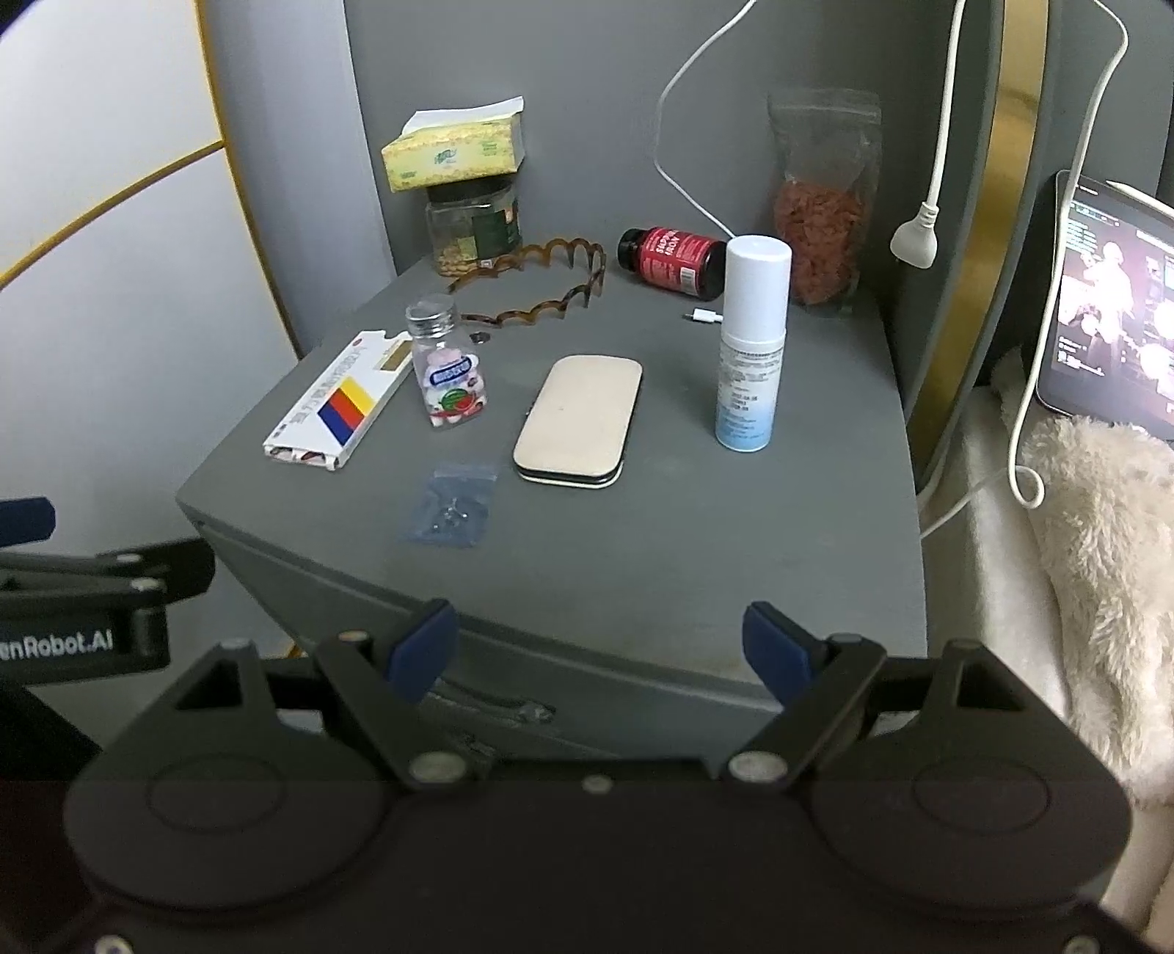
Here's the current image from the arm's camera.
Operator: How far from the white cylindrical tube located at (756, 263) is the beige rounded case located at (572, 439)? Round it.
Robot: 14 cm
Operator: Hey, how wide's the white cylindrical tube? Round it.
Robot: 3 cm
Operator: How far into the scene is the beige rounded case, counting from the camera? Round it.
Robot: 31 cm
